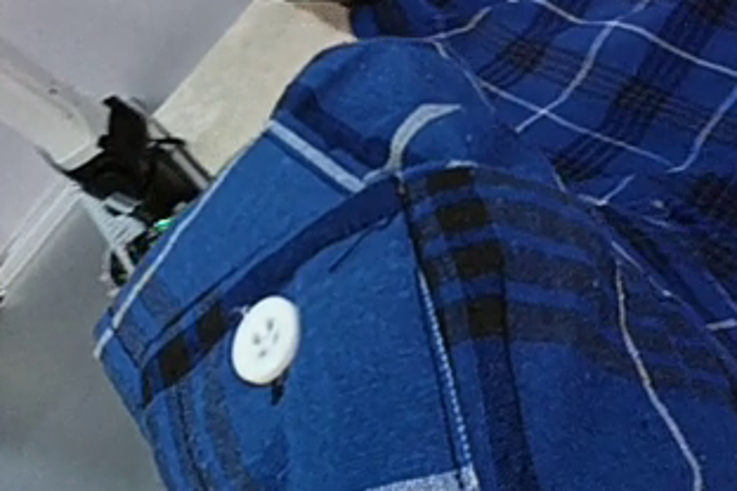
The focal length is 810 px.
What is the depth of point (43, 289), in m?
0.915
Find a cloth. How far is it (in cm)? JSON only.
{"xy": [638, 215], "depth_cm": 53.9}
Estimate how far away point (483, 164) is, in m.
0.112
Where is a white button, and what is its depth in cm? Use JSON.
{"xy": [268, 338], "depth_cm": 10.4}
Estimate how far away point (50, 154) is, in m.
0.723
